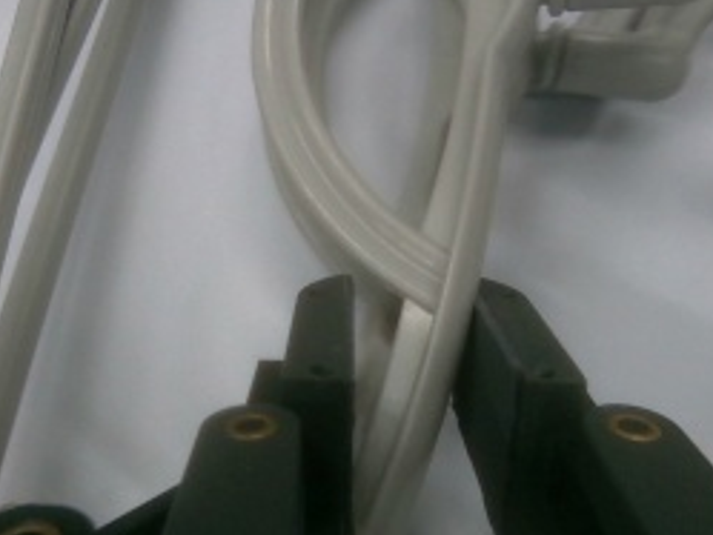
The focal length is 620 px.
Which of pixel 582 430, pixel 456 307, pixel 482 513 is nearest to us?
pixel 582 430

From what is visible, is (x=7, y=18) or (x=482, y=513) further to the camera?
(x=7, y=18)

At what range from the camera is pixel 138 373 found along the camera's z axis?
147 mm

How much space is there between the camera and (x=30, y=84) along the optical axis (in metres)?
0.124

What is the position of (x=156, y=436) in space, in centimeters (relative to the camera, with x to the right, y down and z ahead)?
(-4.6, 3.9, 14.1)

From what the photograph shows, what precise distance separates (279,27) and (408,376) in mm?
68

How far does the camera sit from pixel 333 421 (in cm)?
7.4

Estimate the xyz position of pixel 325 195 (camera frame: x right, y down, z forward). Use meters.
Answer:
(-0.005, -0.011, 0.099)

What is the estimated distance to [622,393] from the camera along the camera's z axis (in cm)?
12.3

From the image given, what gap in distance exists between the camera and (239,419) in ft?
0.227

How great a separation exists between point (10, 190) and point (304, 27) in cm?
6.5

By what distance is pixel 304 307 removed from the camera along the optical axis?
9.2 cm

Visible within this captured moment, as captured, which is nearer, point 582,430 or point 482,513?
point 582,430

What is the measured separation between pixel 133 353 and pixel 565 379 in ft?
0.363

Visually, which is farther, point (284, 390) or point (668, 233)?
point (668, 233)

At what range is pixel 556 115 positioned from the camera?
14.6 cm

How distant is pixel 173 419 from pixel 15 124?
7.0 cm

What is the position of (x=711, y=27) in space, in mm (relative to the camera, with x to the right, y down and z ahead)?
(81, -55, 144)

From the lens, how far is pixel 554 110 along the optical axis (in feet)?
0.480

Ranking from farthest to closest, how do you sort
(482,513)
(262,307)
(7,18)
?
1. (7,18)
2. (262,307)
3. (482,513)

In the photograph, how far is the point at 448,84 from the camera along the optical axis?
0.149m

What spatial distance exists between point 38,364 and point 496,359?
0.407ft
